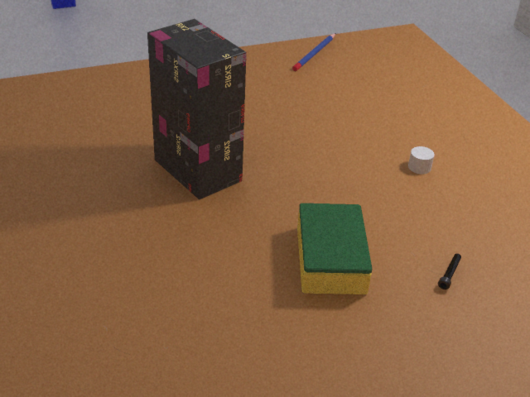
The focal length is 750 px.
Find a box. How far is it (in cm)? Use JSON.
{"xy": [197, 106], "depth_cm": 77.5}
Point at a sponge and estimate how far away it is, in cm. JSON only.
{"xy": [333, 249], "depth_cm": 74.4}
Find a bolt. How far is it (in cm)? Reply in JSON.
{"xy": [449, 272], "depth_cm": 76.3}
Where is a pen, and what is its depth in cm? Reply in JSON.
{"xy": [313, 52], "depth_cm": 112.9}
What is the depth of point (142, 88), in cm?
104.1
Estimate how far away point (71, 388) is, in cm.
64.3
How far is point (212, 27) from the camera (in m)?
2.681
